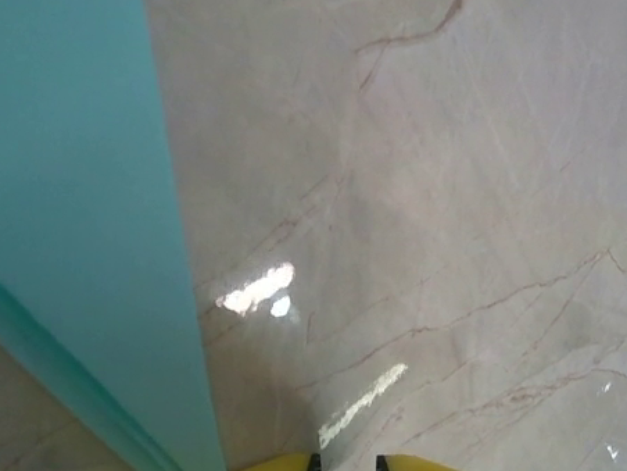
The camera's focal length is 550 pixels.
Compute the depth of the desk at column 531, row 149 in camera coordinates. Give it in mm. Roughly is fine.
114 mm
Need the closer of the point at column 516, row 238 and the point at column 300, row 96 to the camera.
the point at column 300, row 96
How far into the scene is the point at column 408, row 338, counting from the camera? Give it in mm. Roughly is fine.
101 mm
Let me know whether the point at column 153, row 207 is farther from the camera than 100 mm.
nope
So how far away from us is the point at column 522, row 91 in this picture? Give it in mm. Roughly is fine.
108 mm
